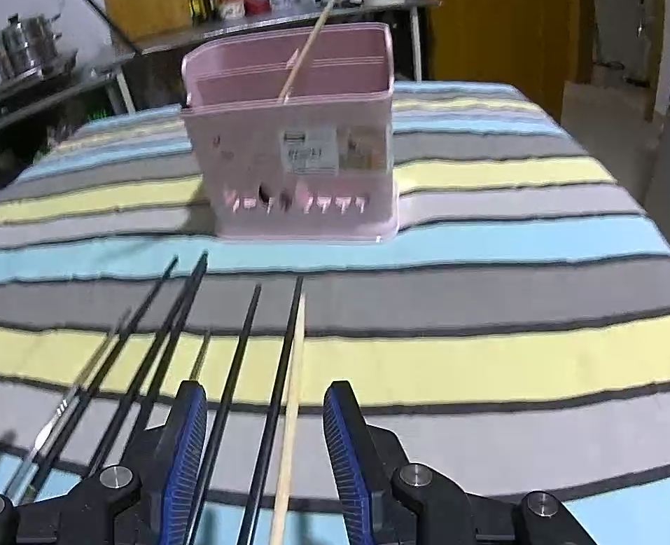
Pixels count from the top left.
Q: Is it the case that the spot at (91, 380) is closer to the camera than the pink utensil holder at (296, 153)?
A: Yes
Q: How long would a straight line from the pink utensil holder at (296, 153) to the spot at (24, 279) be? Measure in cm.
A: 26.9 cm
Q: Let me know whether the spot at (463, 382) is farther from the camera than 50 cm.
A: No
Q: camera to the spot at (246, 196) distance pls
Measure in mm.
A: 310 mm
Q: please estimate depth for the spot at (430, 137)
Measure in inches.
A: 16.9 in
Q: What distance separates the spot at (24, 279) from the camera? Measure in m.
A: 0.316 m
